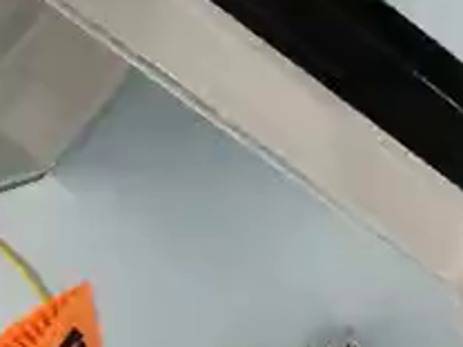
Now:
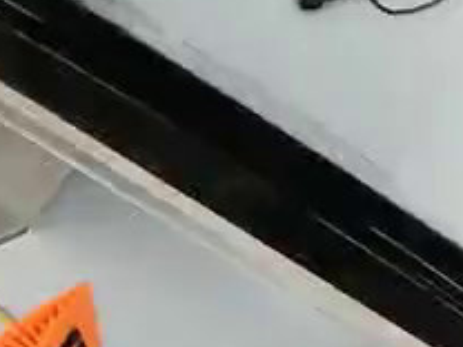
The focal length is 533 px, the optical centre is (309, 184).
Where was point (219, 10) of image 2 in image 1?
out of view
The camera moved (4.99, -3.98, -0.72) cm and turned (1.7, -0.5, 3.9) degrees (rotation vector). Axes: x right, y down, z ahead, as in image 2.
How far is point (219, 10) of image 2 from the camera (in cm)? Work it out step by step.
Match in image 1: out of view, so can't triangulate
Depth by eye ≈ 97.4 cm
